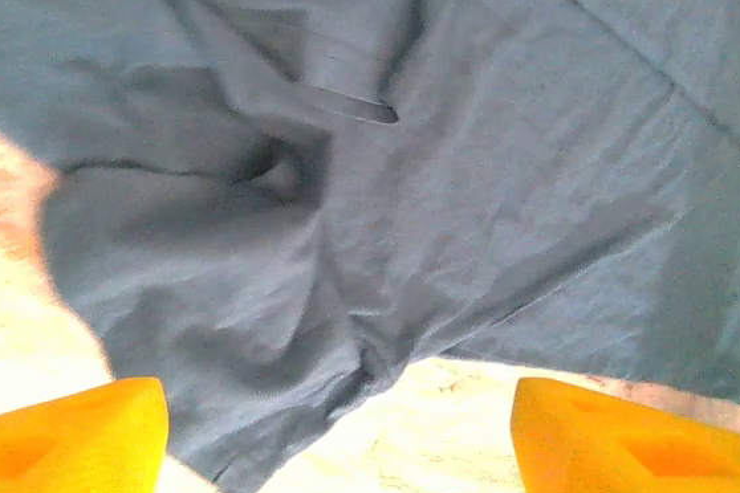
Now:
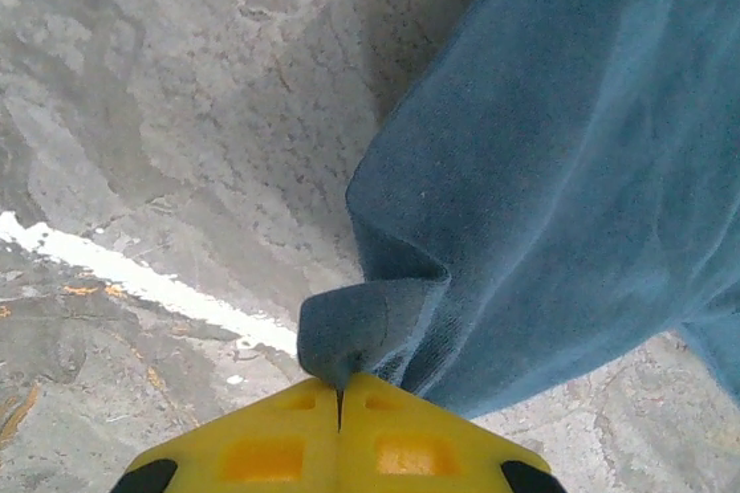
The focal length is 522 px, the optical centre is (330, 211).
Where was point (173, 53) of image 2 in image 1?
out of view
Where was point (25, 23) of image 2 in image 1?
out of view
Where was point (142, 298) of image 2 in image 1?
out of view
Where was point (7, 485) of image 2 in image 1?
out of view
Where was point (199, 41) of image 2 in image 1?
out of view
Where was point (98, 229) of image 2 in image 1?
out of view
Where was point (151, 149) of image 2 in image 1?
out of view
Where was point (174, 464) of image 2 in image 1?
on the gripper
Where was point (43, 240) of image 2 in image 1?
out of view
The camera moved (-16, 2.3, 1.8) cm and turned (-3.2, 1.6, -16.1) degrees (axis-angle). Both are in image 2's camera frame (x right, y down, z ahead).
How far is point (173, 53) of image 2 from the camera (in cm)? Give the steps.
Match in image 1: out of view, so can't triangulate
Depth by eye ≈ 12.3 cm
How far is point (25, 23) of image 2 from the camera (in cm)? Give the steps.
Match in image 1: out of view, so can't triangulate
Depth by eye ≈ 10.9 cm
